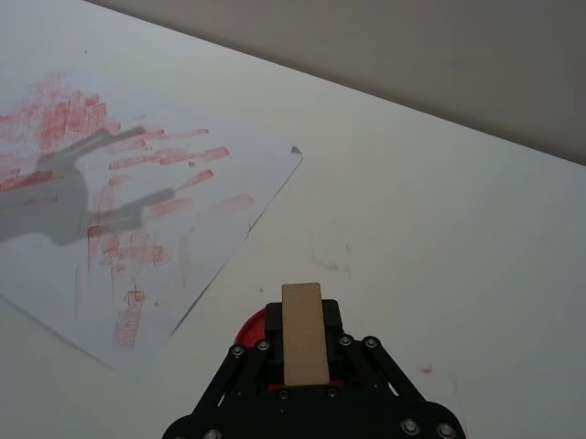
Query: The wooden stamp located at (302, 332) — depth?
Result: I'd estimate 150 mm.
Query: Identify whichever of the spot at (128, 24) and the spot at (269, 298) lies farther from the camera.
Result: the spot at (128, 24)
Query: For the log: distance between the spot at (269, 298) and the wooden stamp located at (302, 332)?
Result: It's about 74 mm.
